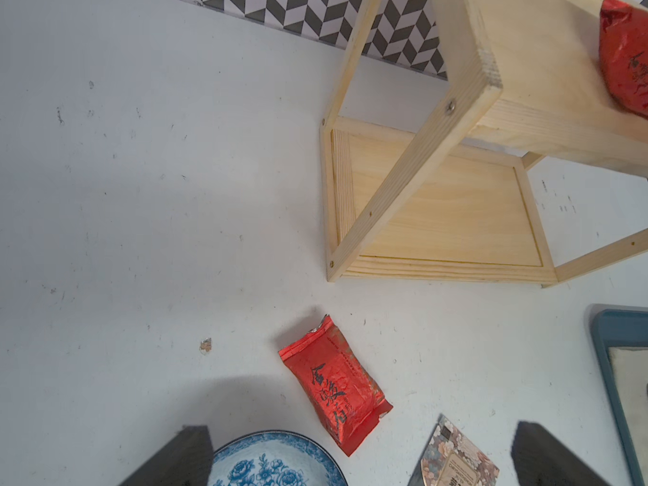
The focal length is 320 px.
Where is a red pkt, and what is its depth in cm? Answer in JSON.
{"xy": [346, 396], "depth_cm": 27.1}
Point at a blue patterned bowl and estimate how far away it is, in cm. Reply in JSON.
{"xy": [276, 476], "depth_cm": 24.7}
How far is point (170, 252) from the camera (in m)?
0.285
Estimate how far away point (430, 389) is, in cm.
32.5
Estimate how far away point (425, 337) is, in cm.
34.3
